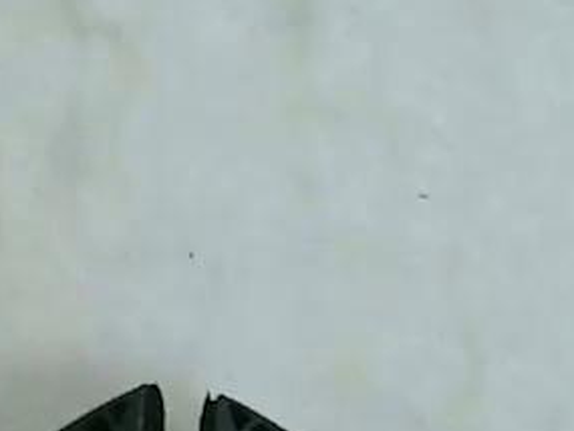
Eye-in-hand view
* **distance from camera to the spot at pixel (144, 403):** 13.0 cm
* **the spot at pixel (411, 204) camera range:** 16.9 cm
* **estimated depth of the spot at pixel (500, 291):** 16.7 cm
* **depth to the spot at pixel (45, 111):** 16.8 cm
* **the spot at pixel (329, 391) depth value:** 16.1 cm
* **the spot at pixel (399, 111) depth value:** 17.3 cm
* **the spot at pixel (45, 111) ↔ the spot at pixel (411, 204) distance:** 6.9 cm
